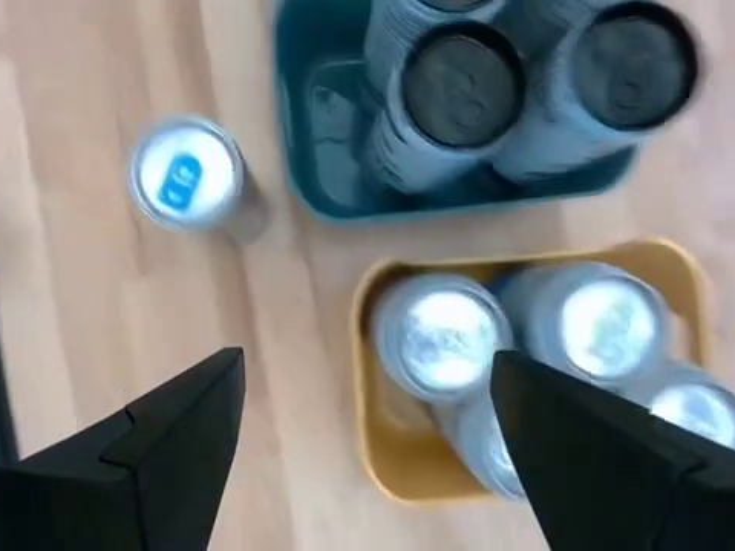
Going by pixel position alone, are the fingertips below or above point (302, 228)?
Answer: below
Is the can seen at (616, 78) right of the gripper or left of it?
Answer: right
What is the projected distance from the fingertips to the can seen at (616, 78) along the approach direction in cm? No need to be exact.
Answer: 12
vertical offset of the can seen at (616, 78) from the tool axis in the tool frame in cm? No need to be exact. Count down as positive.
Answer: -6
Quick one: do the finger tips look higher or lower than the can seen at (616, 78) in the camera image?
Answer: lower
